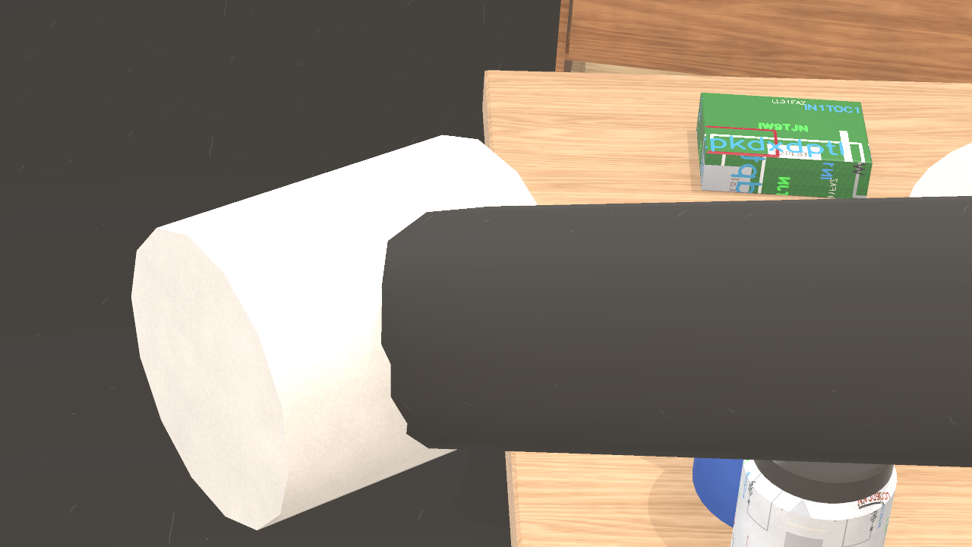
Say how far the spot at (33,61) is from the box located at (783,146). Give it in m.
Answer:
roughly 1.94 m
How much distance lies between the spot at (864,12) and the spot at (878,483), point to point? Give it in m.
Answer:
roughly 1.25 m
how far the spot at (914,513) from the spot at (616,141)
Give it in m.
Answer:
roughly 0.35 m
